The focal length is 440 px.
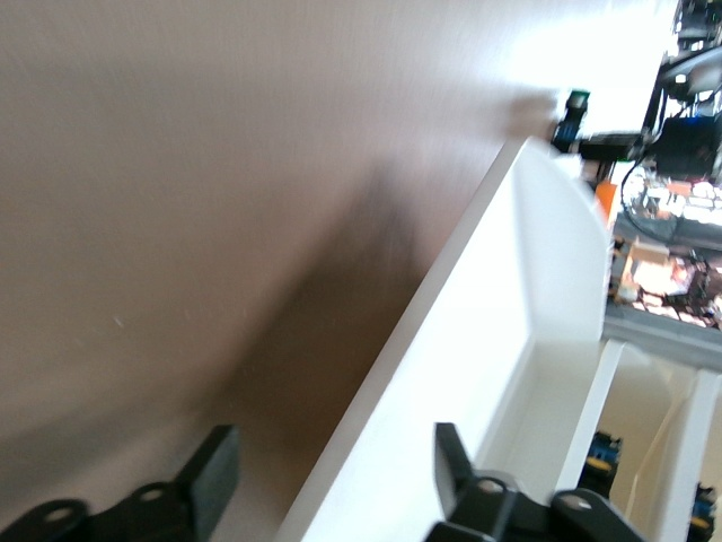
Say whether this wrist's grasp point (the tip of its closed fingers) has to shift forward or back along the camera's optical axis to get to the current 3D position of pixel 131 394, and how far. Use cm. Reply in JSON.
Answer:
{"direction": "forward", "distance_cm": 3.1}

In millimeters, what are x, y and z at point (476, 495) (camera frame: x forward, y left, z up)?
(107, -28, -54)

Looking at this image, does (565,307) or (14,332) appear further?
(565,307)

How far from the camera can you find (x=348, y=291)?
306mm

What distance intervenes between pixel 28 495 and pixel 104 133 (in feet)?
0.472

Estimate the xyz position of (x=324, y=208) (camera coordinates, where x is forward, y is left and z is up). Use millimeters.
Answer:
(263, 24, 41)

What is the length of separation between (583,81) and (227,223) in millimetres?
614

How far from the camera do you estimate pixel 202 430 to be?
23.4 cm

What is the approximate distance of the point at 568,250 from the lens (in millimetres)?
358

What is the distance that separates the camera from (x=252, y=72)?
7.82 inches

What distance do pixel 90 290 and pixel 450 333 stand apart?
21.7cm

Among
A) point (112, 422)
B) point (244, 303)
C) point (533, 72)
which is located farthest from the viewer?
point (533, 72)

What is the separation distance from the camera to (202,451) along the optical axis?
0.134 metres

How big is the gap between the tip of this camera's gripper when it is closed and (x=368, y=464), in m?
0.095

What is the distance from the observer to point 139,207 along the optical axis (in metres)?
0.175

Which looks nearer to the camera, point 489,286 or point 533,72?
point 489,286

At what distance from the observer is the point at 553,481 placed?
0.360m

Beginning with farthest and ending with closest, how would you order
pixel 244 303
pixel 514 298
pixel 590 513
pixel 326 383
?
pixel 514 298 > pixel 326 383 > pixel 244 303 > pixel 590 513

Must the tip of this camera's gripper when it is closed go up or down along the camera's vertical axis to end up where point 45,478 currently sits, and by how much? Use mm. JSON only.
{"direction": "down", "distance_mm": 19}

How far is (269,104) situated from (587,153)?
51.6 cm

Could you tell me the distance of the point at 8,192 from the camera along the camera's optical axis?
140 millimetres

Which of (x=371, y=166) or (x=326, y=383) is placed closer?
(x=371, y=166)

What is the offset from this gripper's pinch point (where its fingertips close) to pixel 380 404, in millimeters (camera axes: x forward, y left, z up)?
(26, -17, 6)

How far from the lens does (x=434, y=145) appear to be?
34.3 centimetres

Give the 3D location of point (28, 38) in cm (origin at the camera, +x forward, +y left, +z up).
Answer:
(13.4, 10.3, 7.3)

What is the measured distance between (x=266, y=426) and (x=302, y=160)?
6.47 inches

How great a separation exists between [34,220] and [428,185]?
0.267 metres
